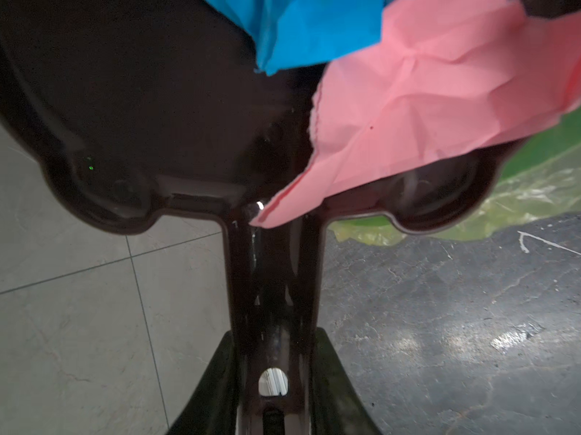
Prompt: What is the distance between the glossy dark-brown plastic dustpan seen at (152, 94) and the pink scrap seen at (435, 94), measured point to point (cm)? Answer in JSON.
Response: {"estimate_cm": 7.5}

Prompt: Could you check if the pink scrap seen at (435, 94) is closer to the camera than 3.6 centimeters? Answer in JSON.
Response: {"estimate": false}

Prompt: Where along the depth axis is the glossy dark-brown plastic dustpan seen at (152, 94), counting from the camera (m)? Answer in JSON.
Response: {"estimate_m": 0.063}

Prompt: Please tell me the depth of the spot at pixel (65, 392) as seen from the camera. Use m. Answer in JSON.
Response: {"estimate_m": 0.222}

